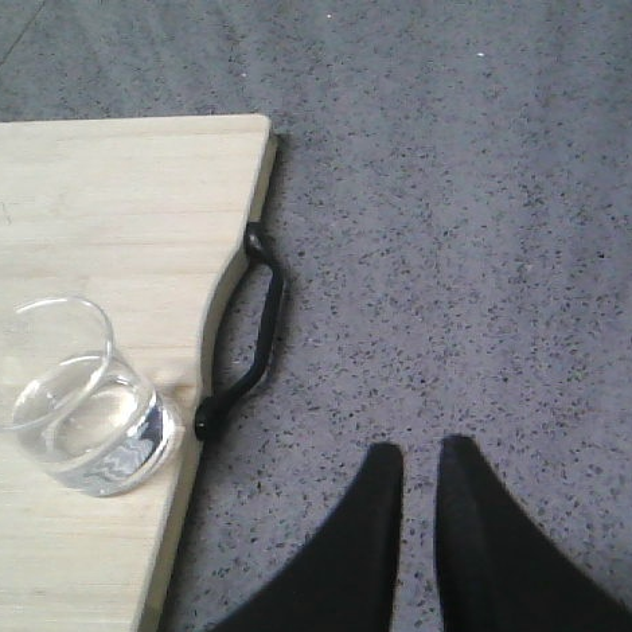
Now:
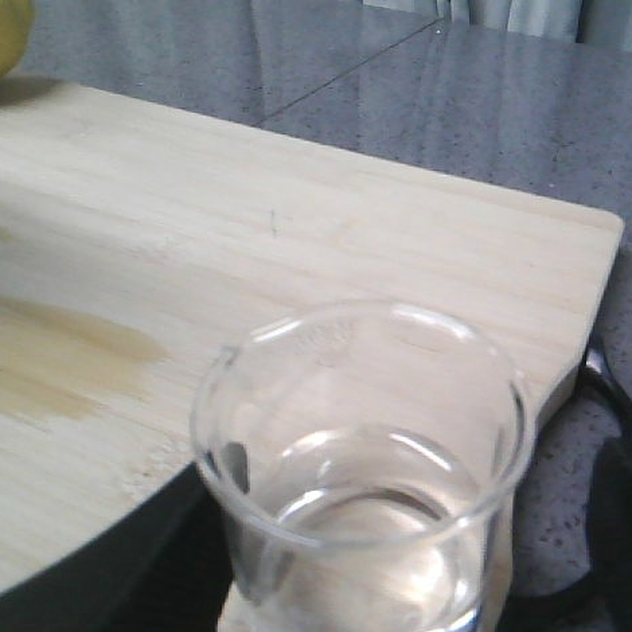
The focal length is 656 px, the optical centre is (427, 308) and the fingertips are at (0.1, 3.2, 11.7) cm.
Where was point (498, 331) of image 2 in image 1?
[183, 244]
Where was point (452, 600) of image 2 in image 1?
[138, 408]
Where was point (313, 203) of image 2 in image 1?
[33, 184]
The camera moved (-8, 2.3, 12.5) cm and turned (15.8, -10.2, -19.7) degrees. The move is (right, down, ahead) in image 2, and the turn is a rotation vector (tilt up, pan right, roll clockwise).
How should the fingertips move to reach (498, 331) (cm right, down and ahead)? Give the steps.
Same point in image 1: (183, 244)
Lens distortion: small
Corrected for the turn = (183, 244) rotated by (-15.8, 10.2, 19.7) degrees = (312, 366)
Shift in x = 312 - 498 = -186 px
Pixels from centre = 312 - 427 = -115 px
Depth = (focal length × move right - pixels from centre × move ahead) / shift = (656 × (-8) - (-115) × 12.5) / (-186) = (-5248 - (-1437.5)) / (-186) = -3810.5 / (-186) = 20.5 cm
Right of the camera = (x - centre x) × depth / focal length = (498 - 427) × 20.5 / 656 = 2.2 cm
Down from the camera = (y - centre y) × depth / focal length = (331 - 308) × 20.5 / 656 = 0.7 cm
From the fingertips = (right, down, depth) - fingertips = (2.2, 0.7, 20.5) - (0.1, 3.2, 11.7) = (2.1, -2.5, 8.8) cm
Between the fingers? no
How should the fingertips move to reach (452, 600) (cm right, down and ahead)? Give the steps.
Same point in image 1: (138, 408)
Lens distortion: small
Corrected for the turn = (138, 408) rotated by (-15.8, 10.2, 19.7) degrees = (207, 502)
Shift in x = 207 - 452 = -245 px
Pixels from centre = 207 - 427 = -220 px
Depth = (focal length × move right - pixels from centre × move ahead) / shift = (656 × (-8) - (-220) × 12.5) / (-245) = (-5248 - (-2750)) / (-245) = -2498 / (-245) = 10.2 cm
Right of the camera = (x - centre x) × depth / focal length = (452 - 427) × 10.2 / 656 = 0.4 cm
Down from the camera = (y - centre y) × depth / focal length = (600 - 308) × 10.2 / 656 = 4.5 cm
From the fingertips = (right, down, depth) - fingertips = (0.4, 4.5, 10.2) - (0.1, 3.2, 11.7) = (0.3, 1.3, -1.5) cm
Between the fingers? yes
